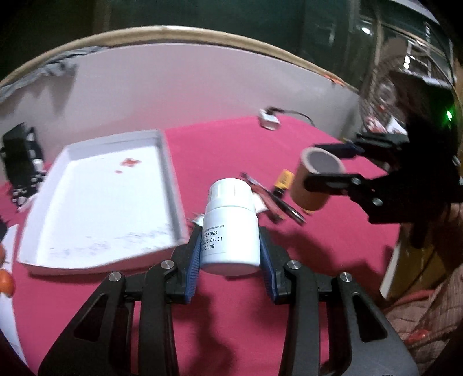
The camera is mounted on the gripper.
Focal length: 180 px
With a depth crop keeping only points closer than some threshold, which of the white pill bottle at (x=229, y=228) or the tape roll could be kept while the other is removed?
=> the white pill bottle
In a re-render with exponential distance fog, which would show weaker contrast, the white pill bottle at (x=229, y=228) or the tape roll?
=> the tape roll
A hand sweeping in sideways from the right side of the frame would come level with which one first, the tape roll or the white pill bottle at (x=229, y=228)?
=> the tape roll
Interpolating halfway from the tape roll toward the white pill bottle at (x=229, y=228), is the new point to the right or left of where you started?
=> left
